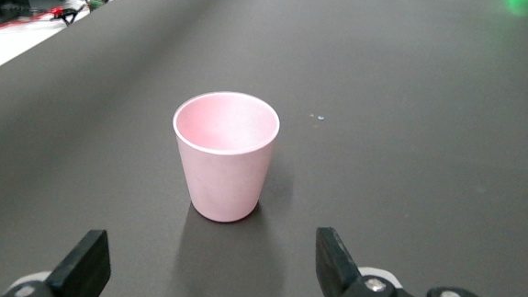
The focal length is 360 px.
Q: Does the pink cup measure wider than 10 cm across? True or false?
A: False
Q: Depth of the pink cup from the viewer? Reply in plain English.
A: It's 29.7 cm away.
Q: Next: overall length of the pink cup. Reply in plain English.
A: My estimate is 10.1 cm.
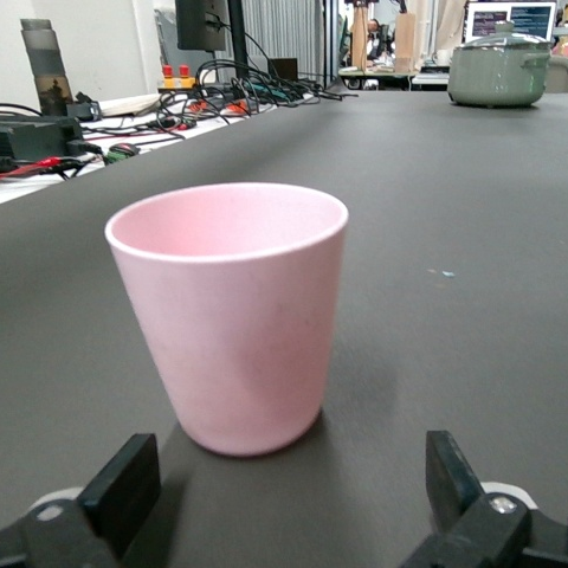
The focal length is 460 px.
Q: Depth of the grey pot from the viewer? Reply in plain English.
A: It's 109.8 cm away.
